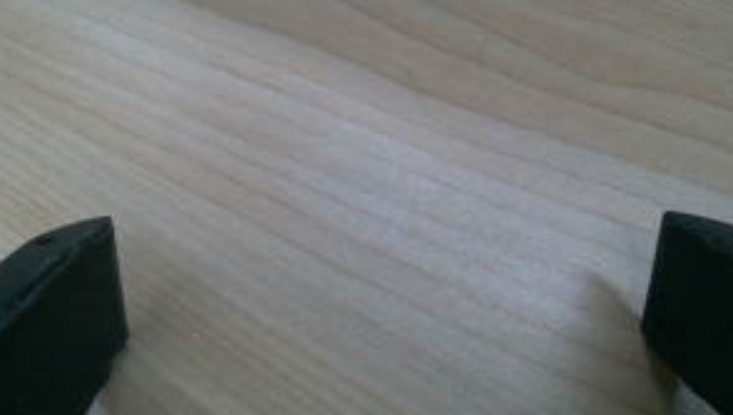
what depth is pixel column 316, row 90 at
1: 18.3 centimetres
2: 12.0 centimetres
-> 2
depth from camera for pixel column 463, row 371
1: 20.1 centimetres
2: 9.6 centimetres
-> 2
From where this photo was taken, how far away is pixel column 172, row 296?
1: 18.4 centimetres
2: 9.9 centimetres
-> 2
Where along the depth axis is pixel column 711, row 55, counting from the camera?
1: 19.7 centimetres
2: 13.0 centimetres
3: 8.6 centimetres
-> 2
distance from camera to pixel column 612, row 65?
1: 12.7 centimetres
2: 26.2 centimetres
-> 1
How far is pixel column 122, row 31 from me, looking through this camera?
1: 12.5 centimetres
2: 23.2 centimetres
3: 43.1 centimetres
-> 1
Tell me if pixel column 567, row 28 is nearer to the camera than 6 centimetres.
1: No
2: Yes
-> 1
